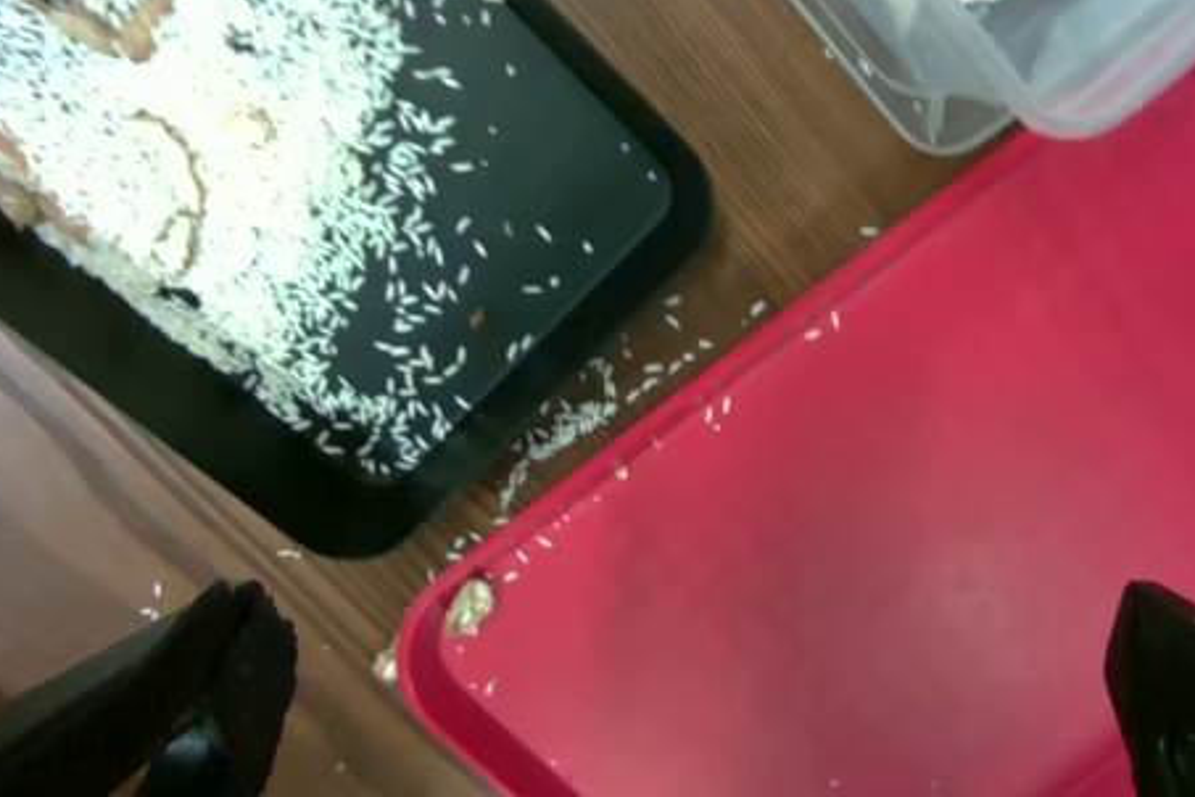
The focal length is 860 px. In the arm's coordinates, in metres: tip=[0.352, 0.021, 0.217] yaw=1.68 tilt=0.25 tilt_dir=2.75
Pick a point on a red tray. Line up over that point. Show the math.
Red tray: pixel (1096, 391)
Where the gripper would land: (625, 268)
Error right in the picture: about 0.192 m
Error up in the picture: about -0.054 m
Picture right, in the arm's axes = (cos(yaw), sin(yaw)) = (cos(1.68), sin(1.68)) = (-0.109, 0.994)
Picture up, in the arm's axes = (-sin(yaw), cos(yaw)) = (-0.994, -0.109)
Move = error right * picture right + error up * picture up = 0.192 * (-0.109, 0.994) + (-0.054) * (-0.994, -0.109) = (0.033, 0.197) m
New position = tip + move = (0.352, 0.021) + (0.033, 0.197) = (0.385, 0.218) m
Length of the move = sqrt(0.033^2 + 0.197^2) = 0.200 m
Lined up already (within 0.02 m)? 0.200 >= 0.02, so no
